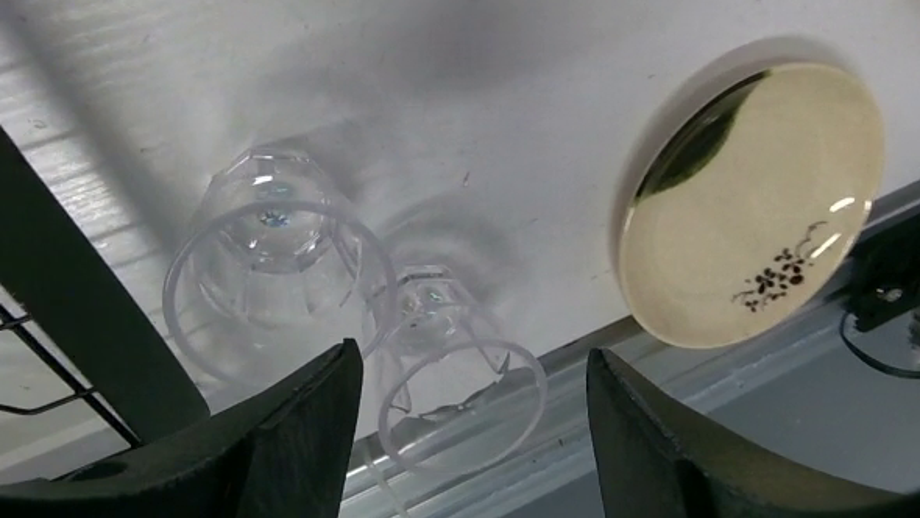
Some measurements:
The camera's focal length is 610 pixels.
### What's the remaining forward stroke to the plate at pixel 750,206, in centimetres? Just the number.
15.1

### Compared with the jaws, is the plate at pixel 750,206 on the left or the right?
right

